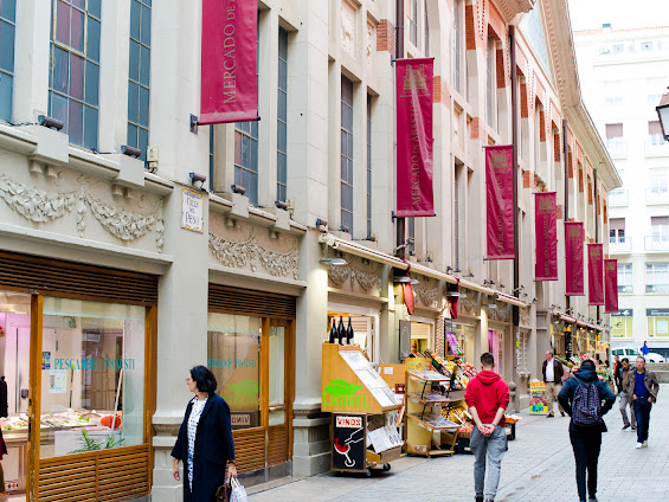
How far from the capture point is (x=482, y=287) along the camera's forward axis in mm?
26394

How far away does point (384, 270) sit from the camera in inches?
735

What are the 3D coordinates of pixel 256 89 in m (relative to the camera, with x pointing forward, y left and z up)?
(11.31, 0.93, 1.93)

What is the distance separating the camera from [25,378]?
31.1ft

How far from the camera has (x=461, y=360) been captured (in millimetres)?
22168

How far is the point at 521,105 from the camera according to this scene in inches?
1391

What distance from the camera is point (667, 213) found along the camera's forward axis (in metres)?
79.1

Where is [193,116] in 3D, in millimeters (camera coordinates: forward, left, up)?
(11700, 1737, 1657)

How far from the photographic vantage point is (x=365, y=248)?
55.5ft

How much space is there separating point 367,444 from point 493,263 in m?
16.4

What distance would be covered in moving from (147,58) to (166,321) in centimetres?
321

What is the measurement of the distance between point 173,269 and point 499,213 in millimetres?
16081

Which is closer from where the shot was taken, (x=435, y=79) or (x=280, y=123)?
(x=280, y=123)

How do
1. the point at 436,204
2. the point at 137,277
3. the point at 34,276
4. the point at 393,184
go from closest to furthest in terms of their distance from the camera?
the point at 34,276 < the point at 137,277 < the point at 393,184 < the point at 436,204

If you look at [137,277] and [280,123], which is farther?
[280,123]

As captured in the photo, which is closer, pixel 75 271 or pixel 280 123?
pixel 75 271

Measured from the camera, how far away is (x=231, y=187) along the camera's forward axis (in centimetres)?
1297

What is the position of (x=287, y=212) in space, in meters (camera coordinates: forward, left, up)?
(14.36, 0.72, 0.58)

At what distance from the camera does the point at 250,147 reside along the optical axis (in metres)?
14.2

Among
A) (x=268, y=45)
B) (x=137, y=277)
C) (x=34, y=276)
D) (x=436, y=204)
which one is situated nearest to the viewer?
(x=34, y=276)

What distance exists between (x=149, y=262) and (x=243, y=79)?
2.44 metres

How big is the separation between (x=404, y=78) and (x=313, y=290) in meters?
5.96

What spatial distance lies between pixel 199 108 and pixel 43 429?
4.41 m
